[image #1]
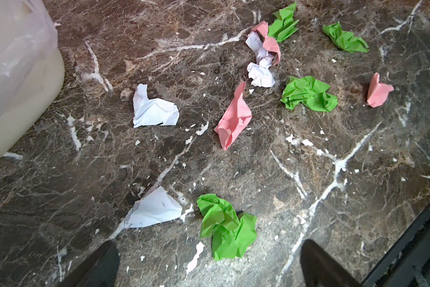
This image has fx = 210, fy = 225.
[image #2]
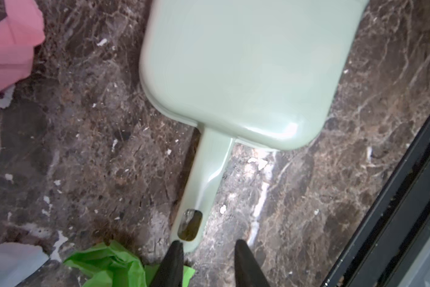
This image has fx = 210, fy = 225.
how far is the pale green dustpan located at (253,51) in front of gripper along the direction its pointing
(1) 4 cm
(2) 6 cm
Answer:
(2)
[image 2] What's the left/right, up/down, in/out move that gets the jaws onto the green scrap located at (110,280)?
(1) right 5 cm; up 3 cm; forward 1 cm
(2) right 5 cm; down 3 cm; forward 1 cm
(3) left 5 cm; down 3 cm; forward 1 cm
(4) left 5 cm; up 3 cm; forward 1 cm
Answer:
(3)
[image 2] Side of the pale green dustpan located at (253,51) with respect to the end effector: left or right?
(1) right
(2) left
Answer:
(1)
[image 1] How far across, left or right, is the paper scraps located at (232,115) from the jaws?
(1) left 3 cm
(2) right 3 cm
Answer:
(2)
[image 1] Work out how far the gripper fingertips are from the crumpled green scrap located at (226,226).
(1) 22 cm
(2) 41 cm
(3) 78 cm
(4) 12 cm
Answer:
(4)
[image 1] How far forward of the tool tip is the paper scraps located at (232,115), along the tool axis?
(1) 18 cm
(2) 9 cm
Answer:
(1)
